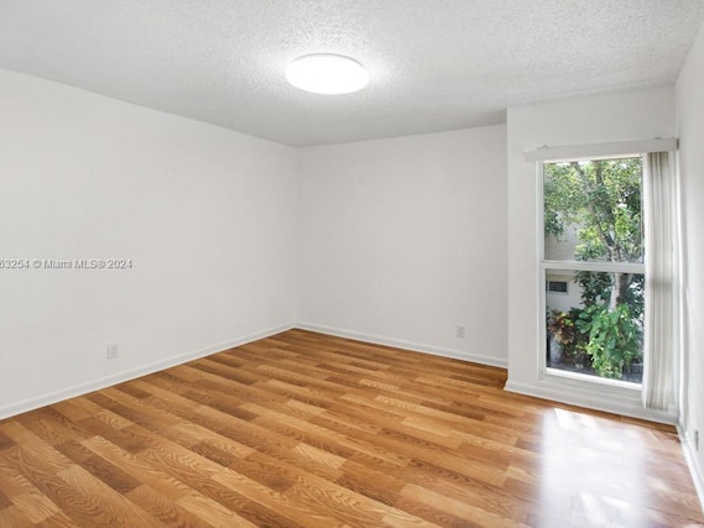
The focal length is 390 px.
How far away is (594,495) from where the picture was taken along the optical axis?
196 centimetres

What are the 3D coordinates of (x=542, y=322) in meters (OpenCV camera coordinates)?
(1.65, 0.50, 3.27)

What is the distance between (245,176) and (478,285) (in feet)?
9.75

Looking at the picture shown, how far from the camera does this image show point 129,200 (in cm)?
356

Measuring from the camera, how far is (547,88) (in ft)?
9.33

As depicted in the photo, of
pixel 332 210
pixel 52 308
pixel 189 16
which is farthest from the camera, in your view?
pixel 332 210

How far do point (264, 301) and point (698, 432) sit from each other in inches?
168

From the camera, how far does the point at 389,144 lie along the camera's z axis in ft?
15.0

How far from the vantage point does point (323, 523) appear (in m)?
1.81

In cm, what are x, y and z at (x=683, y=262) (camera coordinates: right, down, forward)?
(222, -1, 249)

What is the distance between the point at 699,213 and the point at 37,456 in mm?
4045

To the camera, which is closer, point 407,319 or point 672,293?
point 672,293

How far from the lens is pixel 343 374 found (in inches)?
147

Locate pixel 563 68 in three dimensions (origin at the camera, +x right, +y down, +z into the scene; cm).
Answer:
(140, -130, 251)

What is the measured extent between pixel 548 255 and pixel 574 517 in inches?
80.5

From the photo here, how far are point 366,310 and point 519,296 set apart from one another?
2.03 metres

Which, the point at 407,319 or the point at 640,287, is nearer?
the point at 640,287

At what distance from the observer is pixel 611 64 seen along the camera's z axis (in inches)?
95.9

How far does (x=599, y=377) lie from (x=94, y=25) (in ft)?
13.7

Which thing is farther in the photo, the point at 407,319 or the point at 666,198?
the point at 407,319

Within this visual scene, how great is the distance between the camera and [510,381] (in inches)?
131

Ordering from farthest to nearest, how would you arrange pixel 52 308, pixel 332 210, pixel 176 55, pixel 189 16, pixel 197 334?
pixel 332 210
pixel 197 334
pixel 52 308
pixel 176 55
pixel 189 16

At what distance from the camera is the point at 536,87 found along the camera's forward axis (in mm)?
2827
